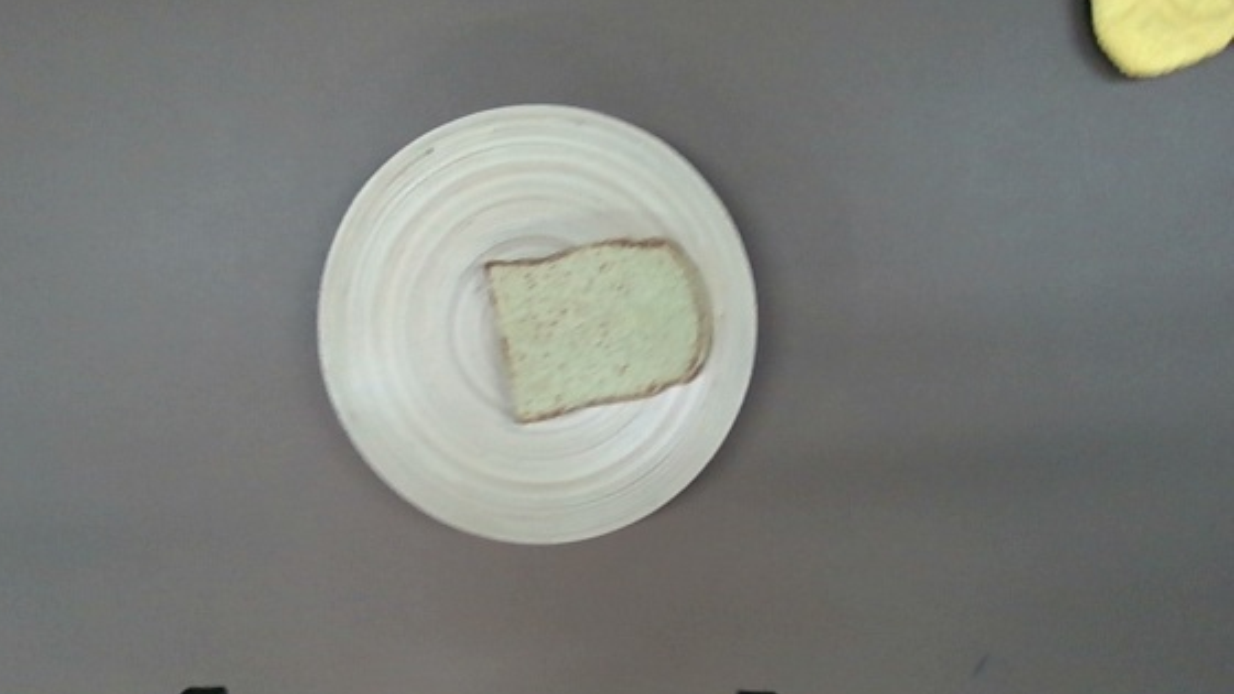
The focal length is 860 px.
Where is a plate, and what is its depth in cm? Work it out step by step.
Pixel: (525, 179)
Edge pixels: (318, 324), (756, 324)
Apparent size = 756 - 318 = 438 px
Actual size ≈ 30.5 cm
Depth = focal length * actual size / apparent size = 860 * 30.5 / 438 = 59.9 cm
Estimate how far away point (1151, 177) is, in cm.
56.6
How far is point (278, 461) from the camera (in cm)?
66.4
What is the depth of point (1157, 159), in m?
0.564
